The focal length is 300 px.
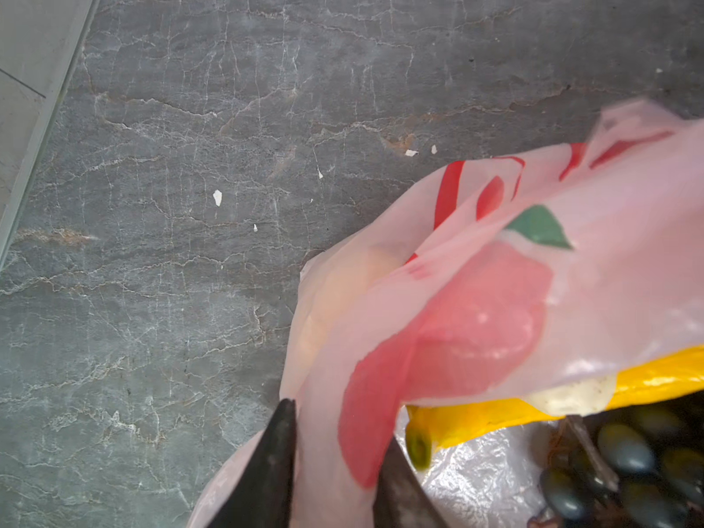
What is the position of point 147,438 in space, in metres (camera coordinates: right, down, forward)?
(-0.130, 0.103, 0.180)

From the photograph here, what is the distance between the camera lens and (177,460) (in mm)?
178

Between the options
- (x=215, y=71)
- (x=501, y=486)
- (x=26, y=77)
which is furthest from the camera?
(x=26, y=77)

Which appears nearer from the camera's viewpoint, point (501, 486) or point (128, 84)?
point (501, 486)

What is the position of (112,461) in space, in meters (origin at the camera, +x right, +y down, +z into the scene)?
(-0.154, 0.118, 0.180)

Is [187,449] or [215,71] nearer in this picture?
[187,449]

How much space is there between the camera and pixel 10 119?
0.24m

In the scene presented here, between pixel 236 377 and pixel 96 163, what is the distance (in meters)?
0.18

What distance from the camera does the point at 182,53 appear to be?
0.666 feet

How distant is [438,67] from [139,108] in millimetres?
213

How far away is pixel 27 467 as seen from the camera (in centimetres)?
18.2

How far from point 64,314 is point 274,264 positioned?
0.15 m

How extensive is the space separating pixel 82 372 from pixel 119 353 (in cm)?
3.0

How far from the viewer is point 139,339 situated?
18.6cm

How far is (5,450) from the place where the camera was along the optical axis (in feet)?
0.60

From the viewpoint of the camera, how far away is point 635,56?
18.8 centimetres

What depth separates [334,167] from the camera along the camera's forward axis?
0.622 feet

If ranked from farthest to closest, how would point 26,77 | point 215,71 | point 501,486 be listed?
1. point 26,77
2. point 215,71
3. point 501,486

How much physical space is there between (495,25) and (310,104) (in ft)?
0.42

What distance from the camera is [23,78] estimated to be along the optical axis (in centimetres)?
23.8

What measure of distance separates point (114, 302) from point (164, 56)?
0.567ft

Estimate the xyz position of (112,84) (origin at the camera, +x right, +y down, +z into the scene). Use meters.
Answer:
(-0.183, -0.128, 0.204)

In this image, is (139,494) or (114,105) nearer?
(139,494)
